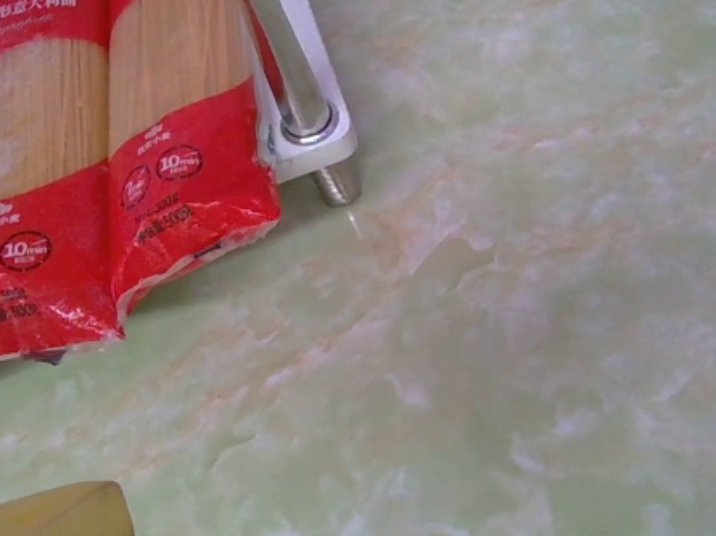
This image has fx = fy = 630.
The lateral shift required before the jaws line up with the red pack seen at (28, 293) is 6.8 inches to the left.
The along-axis distance from the fingertips to the red pack seen at (28, 293) works out to 6.6 inches.
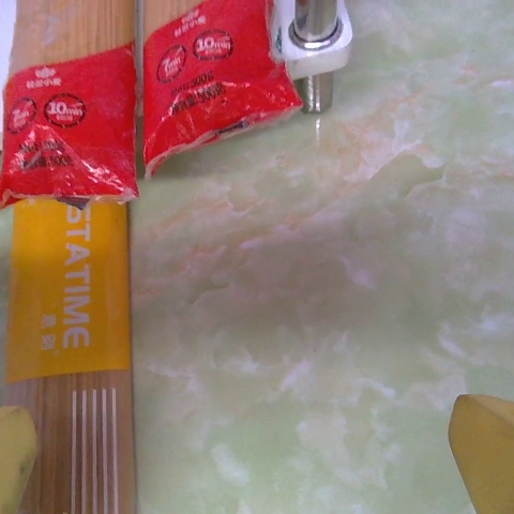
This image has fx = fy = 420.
The lateral shift required before the jaws line up with the inner red pack seen at (70, 111) is 3.4 inches to the left.
The along-axis distance from the fingertips to the inner red pack seen at (70, 111) works out to 6.3 inches.
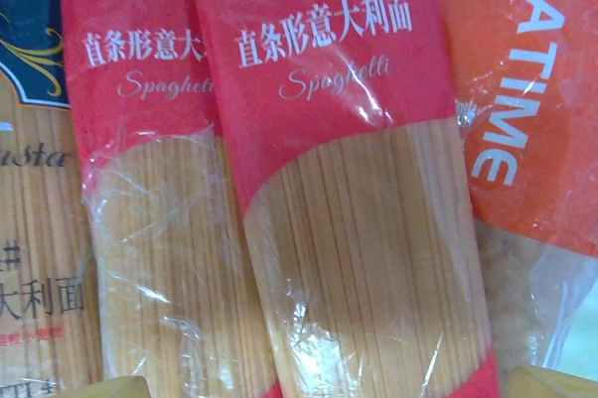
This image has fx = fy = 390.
The lateral shift required before the jaws line up with the red pack seen at (334, 88) is 0.1 inches to the right.
The along-axis distance from the fingertips to the red pack seen at (334, 88) works out to 2.7 inches.
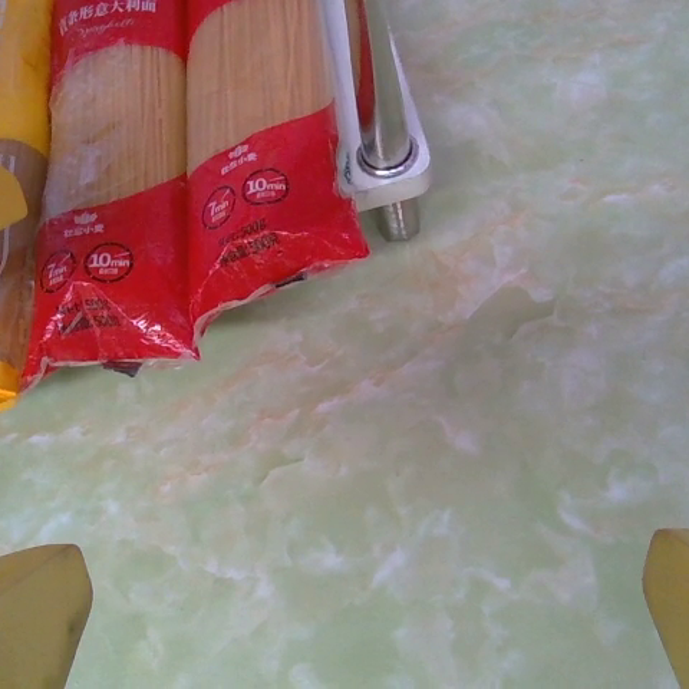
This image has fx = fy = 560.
The lateral shift required before the jaws line up with the red pack seen at (272, 221) is 1.4 inches to the left.
The along-axis distance from the fingertips to the red pack seen at (272, 221) works out to 6.3 inches.
